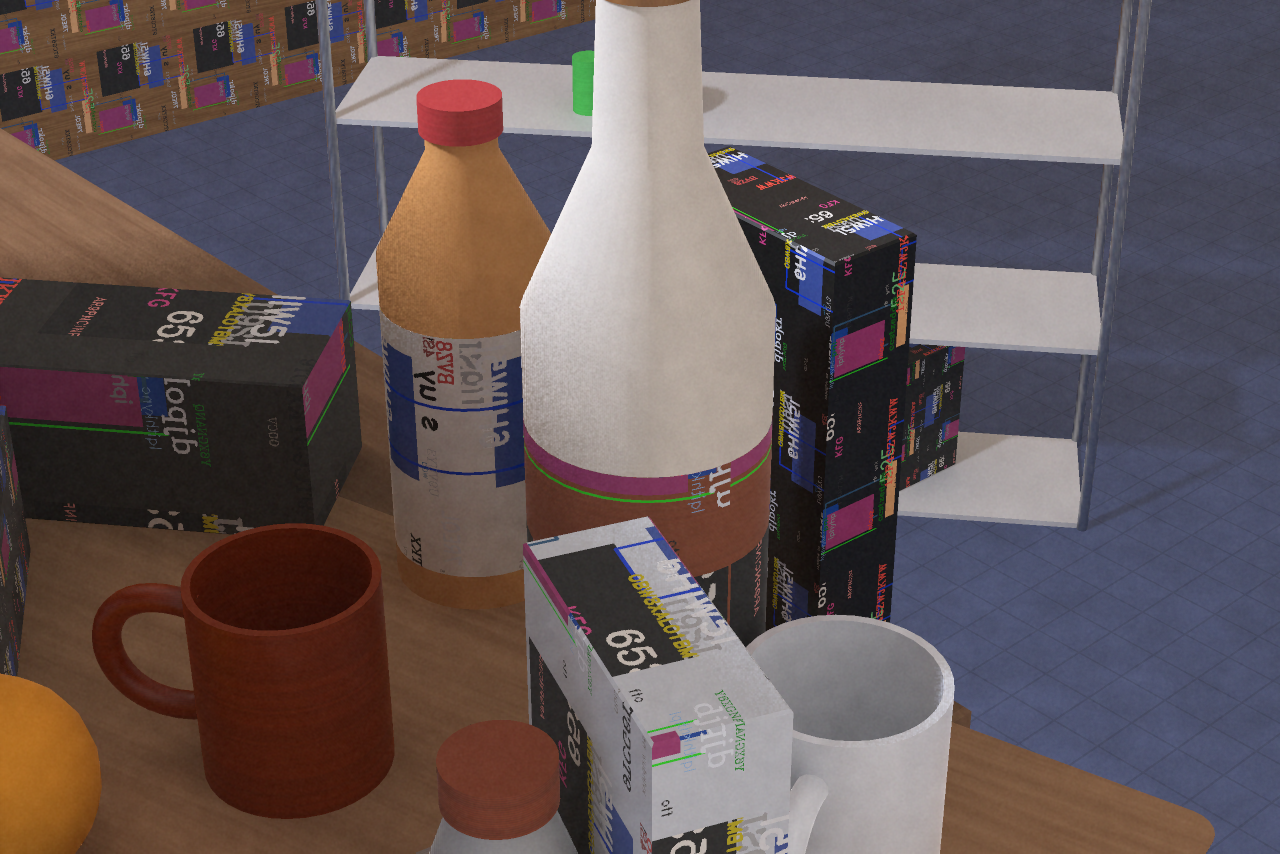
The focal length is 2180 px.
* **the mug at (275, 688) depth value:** 70 centimetres
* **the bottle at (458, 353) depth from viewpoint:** 78 centimetres
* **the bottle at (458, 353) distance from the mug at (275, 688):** 14 centimetres
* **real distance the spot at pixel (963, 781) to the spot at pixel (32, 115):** 270 centimetres
